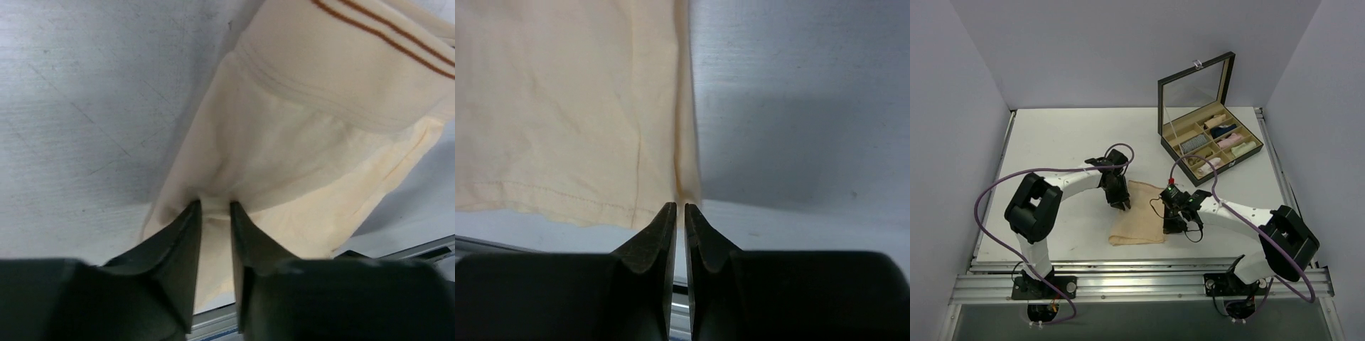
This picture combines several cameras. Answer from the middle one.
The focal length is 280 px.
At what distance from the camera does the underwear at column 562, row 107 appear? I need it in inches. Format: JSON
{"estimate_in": 5.7}
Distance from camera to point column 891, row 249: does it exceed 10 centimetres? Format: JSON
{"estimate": true}
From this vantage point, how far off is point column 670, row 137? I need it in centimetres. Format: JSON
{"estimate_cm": 14.1}
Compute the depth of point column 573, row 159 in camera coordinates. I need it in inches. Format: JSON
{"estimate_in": 6.5}
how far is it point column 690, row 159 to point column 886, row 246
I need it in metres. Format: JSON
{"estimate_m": 0.118}
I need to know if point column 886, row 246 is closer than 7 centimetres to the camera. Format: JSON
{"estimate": false}
